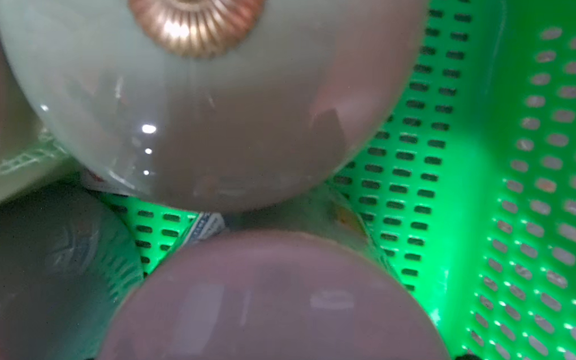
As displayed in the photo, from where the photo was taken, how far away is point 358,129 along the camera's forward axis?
7.6 cm

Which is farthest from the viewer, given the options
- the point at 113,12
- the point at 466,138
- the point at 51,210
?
the point at 466,138

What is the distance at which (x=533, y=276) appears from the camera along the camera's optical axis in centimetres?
13.3

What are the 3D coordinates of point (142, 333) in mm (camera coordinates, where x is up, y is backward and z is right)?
(-27, -71, -27)

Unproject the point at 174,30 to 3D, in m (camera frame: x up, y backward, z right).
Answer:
(0.023, -0.062, -0.019)

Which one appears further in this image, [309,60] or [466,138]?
[466,138]

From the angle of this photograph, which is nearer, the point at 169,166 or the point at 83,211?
the point at 169,166

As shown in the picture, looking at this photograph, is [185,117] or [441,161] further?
[441,161]

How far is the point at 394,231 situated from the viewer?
0.164m

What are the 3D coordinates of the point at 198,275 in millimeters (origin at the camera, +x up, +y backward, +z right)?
(-16, -71, -17)

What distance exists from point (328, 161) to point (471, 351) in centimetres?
12.5

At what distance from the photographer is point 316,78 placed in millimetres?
69

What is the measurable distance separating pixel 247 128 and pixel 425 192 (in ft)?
0.371

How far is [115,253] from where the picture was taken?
0.151 meters

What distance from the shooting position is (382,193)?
0.529 ft

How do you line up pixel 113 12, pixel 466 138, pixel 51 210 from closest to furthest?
pixel 113 12 → pixel 51 210 → pixel 466 138

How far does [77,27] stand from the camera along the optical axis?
66 millimetres

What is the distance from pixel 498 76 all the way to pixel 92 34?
0.465 ft

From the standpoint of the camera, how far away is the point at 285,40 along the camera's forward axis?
66 mm

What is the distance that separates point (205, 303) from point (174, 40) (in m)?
0.043

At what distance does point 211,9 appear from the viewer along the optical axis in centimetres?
6.1

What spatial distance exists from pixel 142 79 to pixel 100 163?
20 mm

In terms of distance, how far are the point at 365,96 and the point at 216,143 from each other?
0.097 ft
